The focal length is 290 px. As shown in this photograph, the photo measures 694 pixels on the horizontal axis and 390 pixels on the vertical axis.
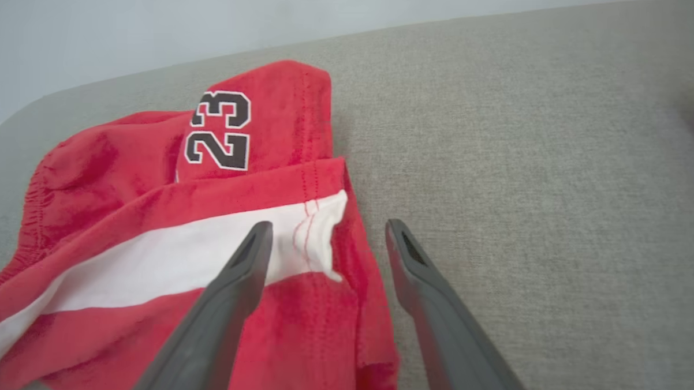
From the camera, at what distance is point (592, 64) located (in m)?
0.21

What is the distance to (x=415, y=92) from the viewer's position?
0.22 meters

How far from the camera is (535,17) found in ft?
0.90

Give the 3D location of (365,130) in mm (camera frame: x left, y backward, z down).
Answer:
(-13, -207, -46)

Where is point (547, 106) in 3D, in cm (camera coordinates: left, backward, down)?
(-13.0, -19.0, -5.7)

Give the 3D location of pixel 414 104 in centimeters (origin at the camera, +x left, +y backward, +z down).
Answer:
(-4.9, -21.4, -6.6)

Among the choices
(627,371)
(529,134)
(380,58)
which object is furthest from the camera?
(380,58)

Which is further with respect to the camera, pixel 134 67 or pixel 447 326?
pixel 134 67

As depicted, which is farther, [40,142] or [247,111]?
[40,142]

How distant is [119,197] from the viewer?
0.563ft

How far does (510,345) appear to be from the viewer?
11.5 centimetres

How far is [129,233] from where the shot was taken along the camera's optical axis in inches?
5.32

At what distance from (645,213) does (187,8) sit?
0.64m

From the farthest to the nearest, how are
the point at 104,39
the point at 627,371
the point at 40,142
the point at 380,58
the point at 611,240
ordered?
the point at 104,39
the point at 40,142
the point at 380,58
the point at 611,240
the point at 627,371

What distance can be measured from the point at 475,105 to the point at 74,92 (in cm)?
52.5

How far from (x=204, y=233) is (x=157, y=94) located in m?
0.27

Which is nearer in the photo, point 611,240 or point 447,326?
point 447,326

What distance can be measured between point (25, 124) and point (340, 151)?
0.47 meters

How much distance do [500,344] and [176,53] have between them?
68.5cm

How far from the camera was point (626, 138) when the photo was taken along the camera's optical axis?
0.538ft

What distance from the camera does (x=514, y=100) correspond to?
0.20 m

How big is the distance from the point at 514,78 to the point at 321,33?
385mm

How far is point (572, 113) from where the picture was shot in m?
0.18
